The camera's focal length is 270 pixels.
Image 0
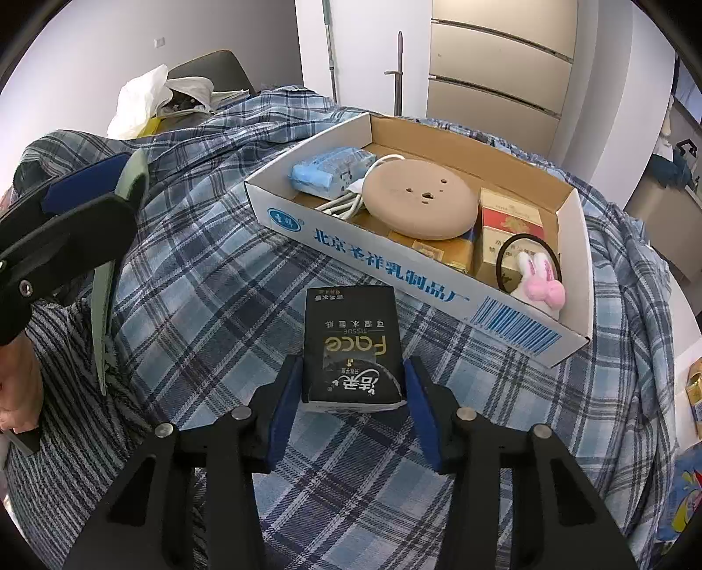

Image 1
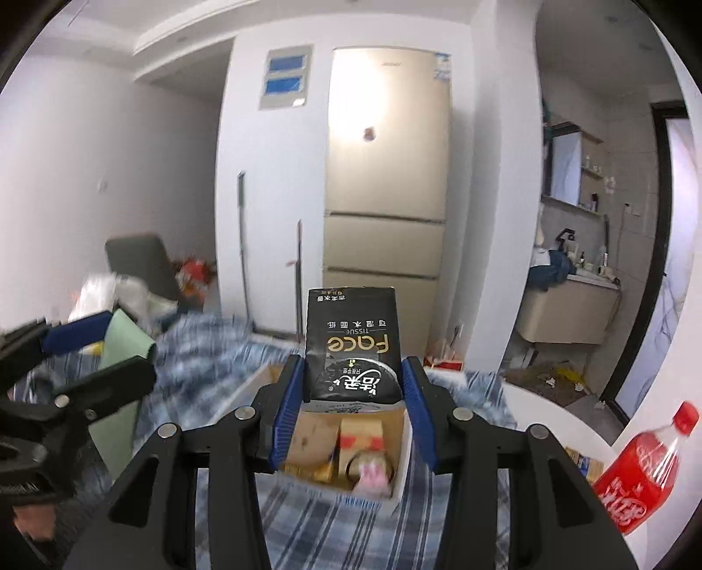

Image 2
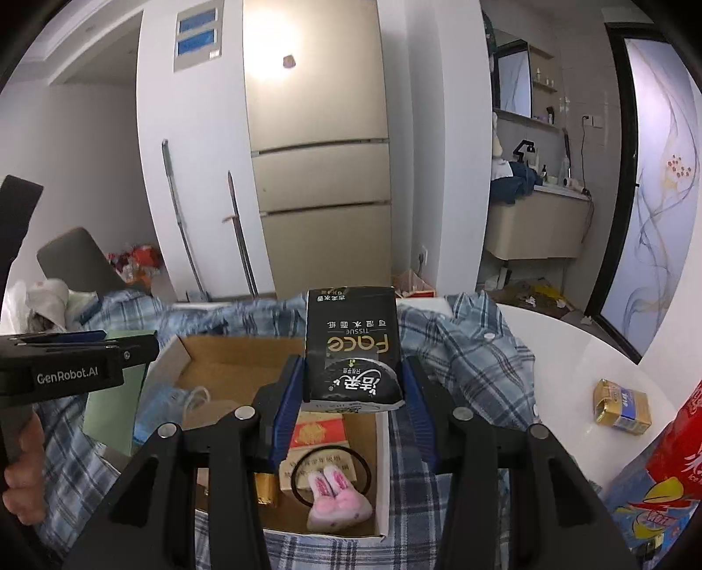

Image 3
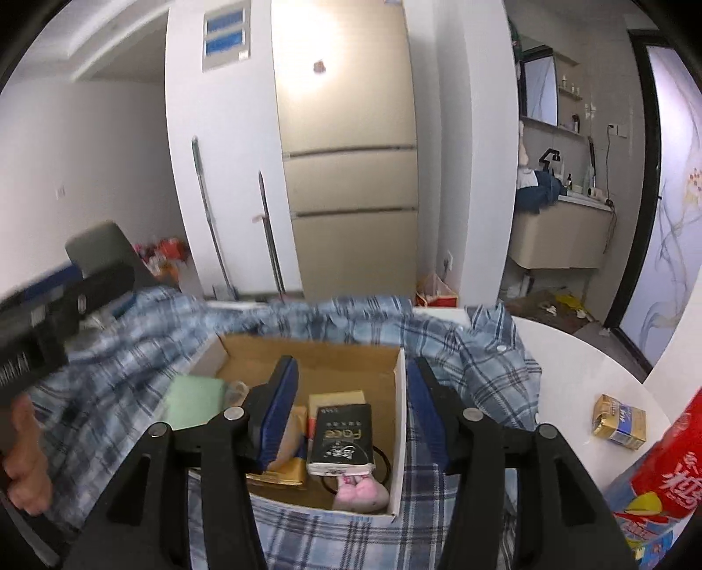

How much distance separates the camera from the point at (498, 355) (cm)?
I'd estimate 26.5 centimeters.
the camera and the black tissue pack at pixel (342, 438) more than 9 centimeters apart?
yep
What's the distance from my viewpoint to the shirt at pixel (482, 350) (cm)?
Close to 27.5 centimeters.
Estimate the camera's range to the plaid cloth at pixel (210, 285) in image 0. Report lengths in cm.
17.2 centimeters from the camera.
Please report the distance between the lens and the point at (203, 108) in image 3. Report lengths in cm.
The depth is 117.4 centimeters.
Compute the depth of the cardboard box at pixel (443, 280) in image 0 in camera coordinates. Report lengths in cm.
I'd estimate 13.2 centimeters.
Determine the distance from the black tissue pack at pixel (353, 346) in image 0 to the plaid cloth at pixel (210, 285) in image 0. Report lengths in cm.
Best guess: 11.5 centimeters.
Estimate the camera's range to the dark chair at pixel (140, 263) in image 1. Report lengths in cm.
Maybe 84.6 centimeters.
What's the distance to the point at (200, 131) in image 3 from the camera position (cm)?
It's about 125.3 centimeters away.
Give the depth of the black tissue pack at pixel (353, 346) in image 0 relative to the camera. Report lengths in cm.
About 12.3 centimeters from the camera.
